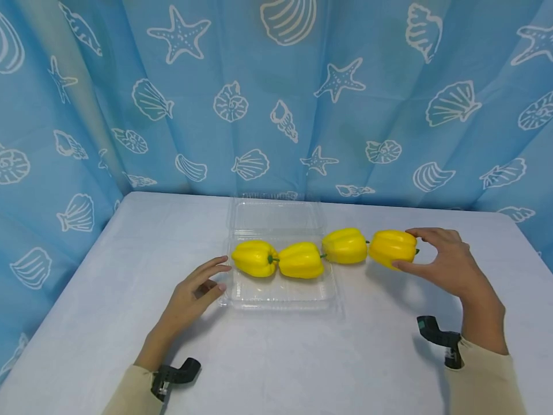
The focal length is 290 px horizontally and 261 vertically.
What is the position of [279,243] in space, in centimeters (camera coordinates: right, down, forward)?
(0.5, 9.0, 63.9)

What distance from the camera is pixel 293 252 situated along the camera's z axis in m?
0.571

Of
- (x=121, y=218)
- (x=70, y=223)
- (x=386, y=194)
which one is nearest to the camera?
(x=70, y=223)

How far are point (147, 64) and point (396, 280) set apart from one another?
0.672m

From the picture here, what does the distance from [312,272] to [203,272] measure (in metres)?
0.210

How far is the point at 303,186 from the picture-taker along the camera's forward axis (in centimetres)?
73.6

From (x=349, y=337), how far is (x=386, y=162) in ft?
1.418

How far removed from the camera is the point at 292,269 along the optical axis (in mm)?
562

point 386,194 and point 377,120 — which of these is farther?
point 386,194

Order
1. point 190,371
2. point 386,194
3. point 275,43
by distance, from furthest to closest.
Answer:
1. point 386,194
2. point 275,43
3. point 190,371

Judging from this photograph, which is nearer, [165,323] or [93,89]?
[165,323]

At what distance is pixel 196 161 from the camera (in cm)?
69.7

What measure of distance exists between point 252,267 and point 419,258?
298 mm

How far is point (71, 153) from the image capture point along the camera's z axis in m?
0.528

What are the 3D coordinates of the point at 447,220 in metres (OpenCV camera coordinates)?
(0.437, 0.036, 0.764)

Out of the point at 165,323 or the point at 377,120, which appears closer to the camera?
the point at 165,323

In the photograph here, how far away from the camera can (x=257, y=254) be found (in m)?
0.552

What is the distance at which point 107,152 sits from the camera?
2.305 feet

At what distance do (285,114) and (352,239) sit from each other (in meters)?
0.320

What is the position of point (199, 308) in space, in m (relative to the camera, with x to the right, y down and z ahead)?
(-0.129, 0.187, 0.470)

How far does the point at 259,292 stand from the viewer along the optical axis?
0.571 meters

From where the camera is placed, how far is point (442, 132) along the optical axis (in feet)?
2.085

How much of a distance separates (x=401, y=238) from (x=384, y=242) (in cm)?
3.0
